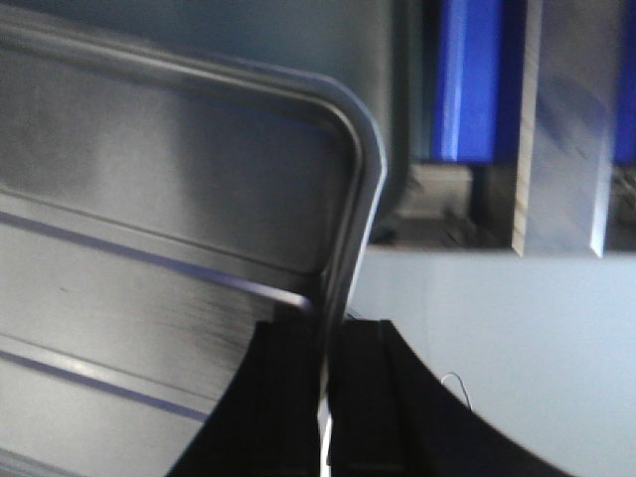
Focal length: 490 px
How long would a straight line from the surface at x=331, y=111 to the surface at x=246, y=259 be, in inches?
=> A straight line from the surface at x=331, y=111 to the surface at x=246, y=259 would be 1.8 inches long.
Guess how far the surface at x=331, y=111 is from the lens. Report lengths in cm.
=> In this image, the depth of the surface at x=331, y=111 is roughly 11.7 centimeters.
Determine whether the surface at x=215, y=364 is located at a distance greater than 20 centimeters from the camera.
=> no
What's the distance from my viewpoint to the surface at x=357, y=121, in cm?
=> The camera is separated from the surface at x=357, y=121 by 11.6 centimeters.
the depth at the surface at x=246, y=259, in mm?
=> The distance from the camera to the surface at x=246, y=259 is 131 millimeters.
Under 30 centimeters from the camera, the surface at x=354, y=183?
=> yes
